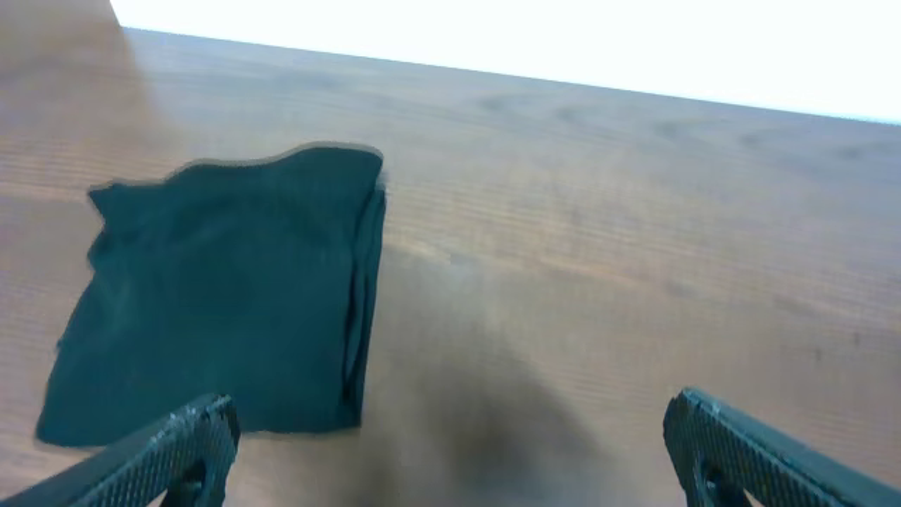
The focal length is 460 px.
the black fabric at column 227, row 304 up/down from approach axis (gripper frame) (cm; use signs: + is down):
6.2
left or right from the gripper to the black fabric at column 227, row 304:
left
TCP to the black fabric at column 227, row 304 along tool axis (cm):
14.0
